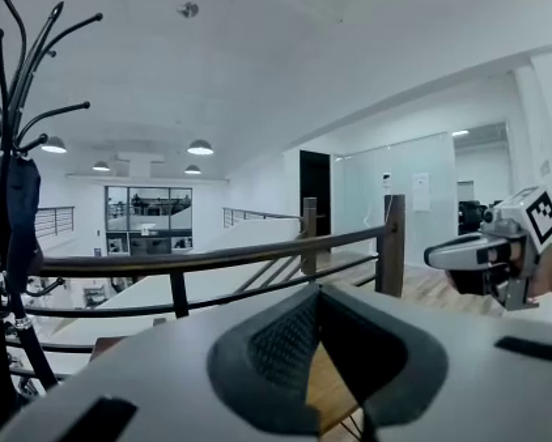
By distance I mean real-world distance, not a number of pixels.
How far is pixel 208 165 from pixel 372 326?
6843 mm

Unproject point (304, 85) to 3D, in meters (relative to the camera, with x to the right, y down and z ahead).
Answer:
(0.352, -1.967, 2.438)

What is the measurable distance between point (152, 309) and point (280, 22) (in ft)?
10.296

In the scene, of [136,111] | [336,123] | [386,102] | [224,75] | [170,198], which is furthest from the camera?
[170,198]

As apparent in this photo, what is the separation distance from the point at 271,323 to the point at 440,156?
380.4cm

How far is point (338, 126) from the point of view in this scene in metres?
2.142

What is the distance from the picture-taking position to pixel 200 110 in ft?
13.020

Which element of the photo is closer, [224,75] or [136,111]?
[224,75]

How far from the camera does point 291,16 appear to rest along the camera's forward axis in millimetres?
1693

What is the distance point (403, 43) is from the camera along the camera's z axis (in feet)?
3.636

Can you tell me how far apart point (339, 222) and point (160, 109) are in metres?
4.871

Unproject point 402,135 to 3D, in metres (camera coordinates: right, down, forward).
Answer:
(2.429, -1.640, 3.086)

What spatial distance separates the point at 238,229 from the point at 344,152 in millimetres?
3382

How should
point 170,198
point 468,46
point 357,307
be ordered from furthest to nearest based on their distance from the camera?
point 170,198, point 468,46, point 357,307

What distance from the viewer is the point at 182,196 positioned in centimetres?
691.8

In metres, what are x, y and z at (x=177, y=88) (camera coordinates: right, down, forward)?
(-1.996, -2.433, 3.160)

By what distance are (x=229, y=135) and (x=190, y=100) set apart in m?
1.554

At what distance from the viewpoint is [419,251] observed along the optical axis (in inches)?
116.41

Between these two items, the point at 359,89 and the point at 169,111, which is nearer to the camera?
the point at 359,89

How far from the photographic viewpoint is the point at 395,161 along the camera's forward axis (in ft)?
10.793

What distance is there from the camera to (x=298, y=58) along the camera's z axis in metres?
2.444

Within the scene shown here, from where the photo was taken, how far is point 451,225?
2.407m

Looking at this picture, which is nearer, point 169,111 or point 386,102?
point 386,102
